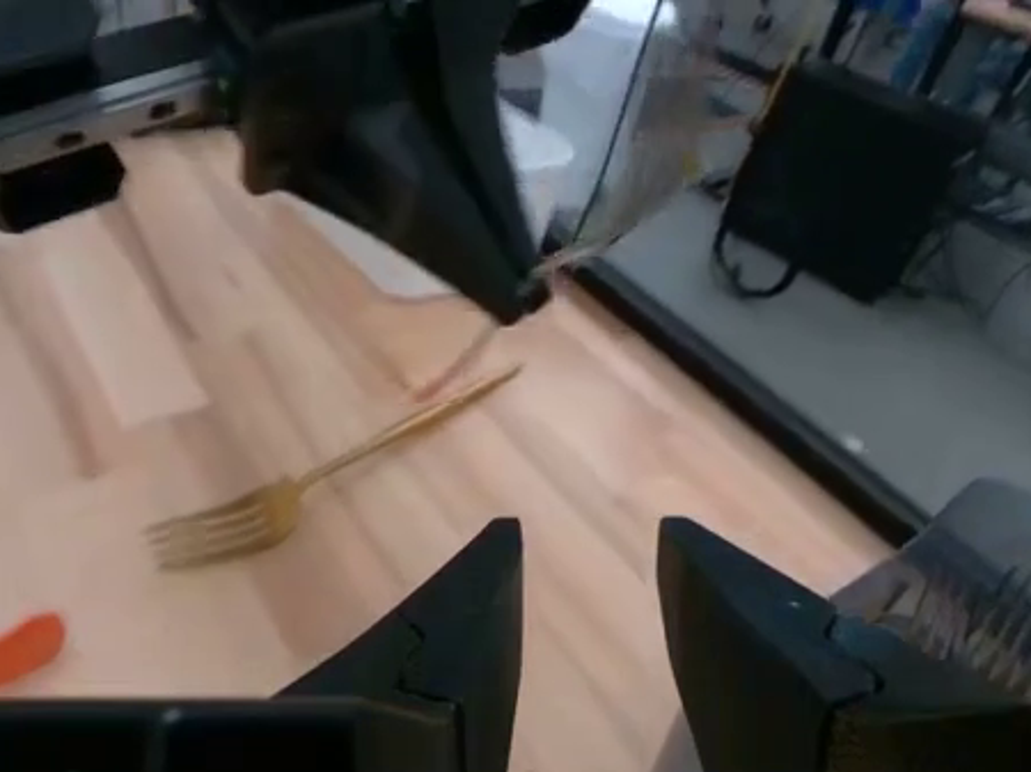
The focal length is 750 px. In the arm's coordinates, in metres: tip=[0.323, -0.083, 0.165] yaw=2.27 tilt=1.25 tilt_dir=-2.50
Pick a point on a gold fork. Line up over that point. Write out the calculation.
Gold fork: at (248, 525)
Where the gripper would land: below the image
Offset right in the image ≈ -0.101 m
Offset up in the image ≈ 0.135 m
Image right, in the arm's axes = (cos(yaw), sin(yaw)) = (cos(2.27), sin(2.27)) = (-0.644, 0.765)
Image up, in the arm's axes = (-sin(yaw), cos(yaw)) = (-0.765, -0.644)
Move = offset right · image right + offset up · image up = -0.101 · (-0.644, 0.765) + 0.135 · (-0.765, -0.644) = (-0.038, -0.164) m
New position = tip + move = (0.323, -0.083) + (-0.038, -0.164) = (0.285, -0.247) m
Length of the move = √((-0.038)² + (-0.164)²) = 0.168 m
Already lined up (within 0.02 m)? 0.168 ≥ 0.02, so no
